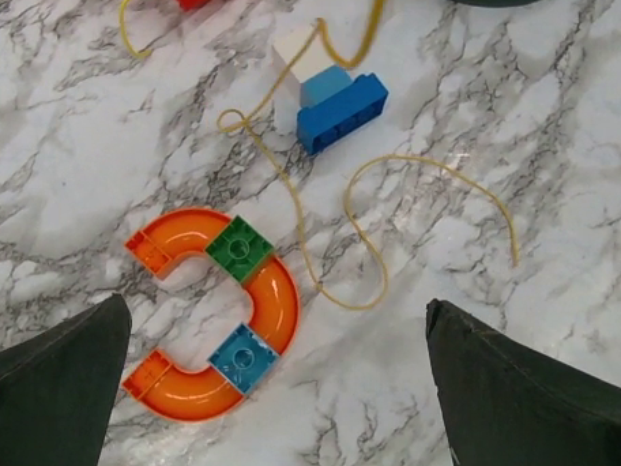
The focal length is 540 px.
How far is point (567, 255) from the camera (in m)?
0.376
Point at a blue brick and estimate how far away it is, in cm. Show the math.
Pixel: (327, 121)
Edges: (298, 137), (383, 86)
Apparent size = √((383 − 298)² + (137 − 86)²) = 99 px
Real size ≈ 6.8 cm
Distance from the camera = focal length × real size ÷ apparent size = 540 × 6.8 ÷ 99 = 37.1 cm
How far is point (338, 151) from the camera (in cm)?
39.1
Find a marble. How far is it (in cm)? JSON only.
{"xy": [21, 142], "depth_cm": 38.9}
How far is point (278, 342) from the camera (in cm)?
34.8
